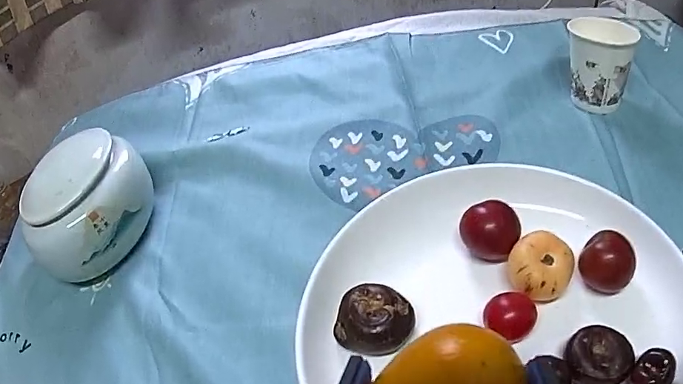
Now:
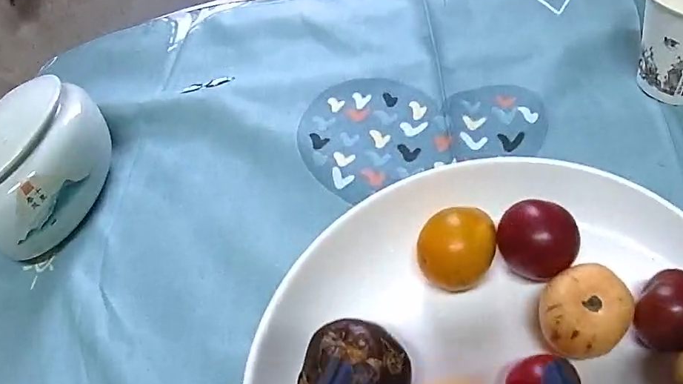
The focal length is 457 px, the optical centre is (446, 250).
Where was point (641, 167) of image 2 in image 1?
[576, 164]
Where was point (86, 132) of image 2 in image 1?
[137, 172]
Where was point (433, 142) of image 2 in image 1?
[414, 163]
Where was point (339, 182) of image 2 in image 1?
[346, 198]
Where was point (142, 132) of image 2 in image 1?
[177, 174]
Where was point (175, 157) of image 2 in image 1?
[210, 192]
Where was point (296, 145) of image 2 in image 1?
[309, 174]
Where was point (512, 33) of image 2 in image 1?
[467, 74]
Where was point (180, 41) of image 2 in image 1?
[195, 100]
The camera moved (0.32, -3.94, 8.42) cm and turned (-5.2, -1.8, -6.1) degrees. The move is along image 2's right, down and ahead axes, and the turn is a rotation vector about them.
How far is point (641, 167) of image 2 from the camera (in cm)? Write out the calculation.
Same point in image 1: (576, 164)
Lens distortion: too large to triangulate
Estimated depth ≈ 28.0 cm
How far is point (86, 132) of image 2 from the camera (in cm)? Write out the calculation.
Same point in image 1: (137, 172)
Lens distortion: too large to triangulate
Estimated depth ≈ 23.0 cm
